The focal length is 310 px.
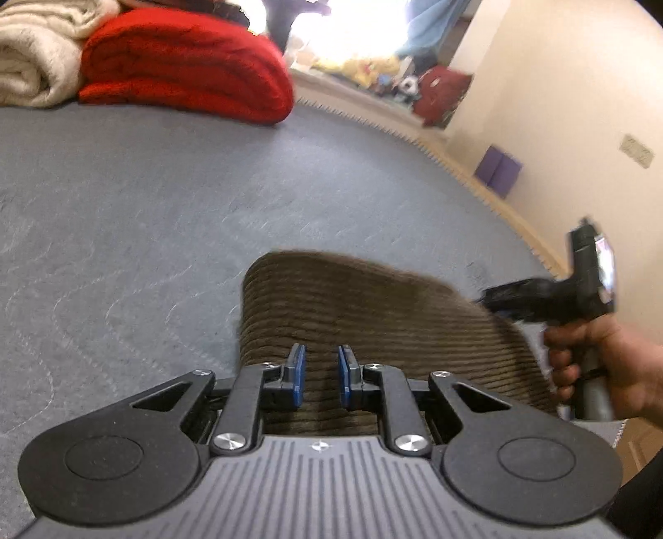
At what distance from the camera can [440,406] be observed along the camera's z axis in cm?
8.4

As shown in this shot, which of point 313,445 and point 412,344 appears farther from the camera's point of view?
point 412,344

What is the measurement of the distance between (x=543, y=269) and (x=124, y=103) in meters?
1.289

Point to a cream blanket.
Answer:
(33, 54)

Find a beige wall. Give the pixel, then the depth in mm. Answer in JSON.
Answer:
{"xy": [560, 104], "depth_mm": 1044}

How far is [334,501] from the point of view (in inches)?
1.77

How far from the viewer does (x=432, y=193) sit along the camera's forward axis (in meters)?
0.853

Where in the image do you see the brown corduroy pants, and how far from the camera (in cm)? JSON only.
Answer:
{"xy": [373, 315], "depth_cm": 21.3}

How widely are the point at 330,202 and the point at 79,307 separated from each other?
41.7 cm

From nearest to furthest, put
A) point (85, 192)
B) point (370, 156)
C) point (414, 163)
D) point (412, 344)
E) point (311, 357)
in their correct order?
point (311, 357) → point (412, 344) → point (85, 192) → point (370, 156) → point (414, 163)

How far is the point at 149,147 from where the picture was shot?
0.432 meters

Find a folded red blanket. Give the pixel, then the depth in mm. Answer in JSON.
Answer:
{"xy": [182, 66], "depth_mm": 531}

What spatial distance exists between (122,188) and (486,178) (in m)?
1.486

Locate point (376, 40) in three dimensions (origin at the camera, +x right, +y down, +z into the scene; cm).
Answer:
(28.8, -139.6, 140.4)

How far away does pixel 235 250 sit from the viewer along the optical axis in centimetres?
33.5

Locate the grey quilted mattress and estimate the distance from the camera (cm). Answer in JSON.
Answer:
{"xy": [166, 207], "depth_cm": 34.0}

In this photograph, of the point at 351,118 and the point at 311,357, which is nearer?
the point at 311,357

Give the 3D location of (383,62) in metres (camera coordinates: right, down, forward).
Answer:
(0.295, -1.132, 1.323)

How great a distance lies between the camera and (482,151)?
58.54 inches

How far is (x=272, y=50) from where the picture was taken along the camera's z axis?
0.628m

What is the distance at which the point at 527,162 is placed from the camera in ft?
4.176

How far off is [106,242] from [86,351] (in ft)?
0.431
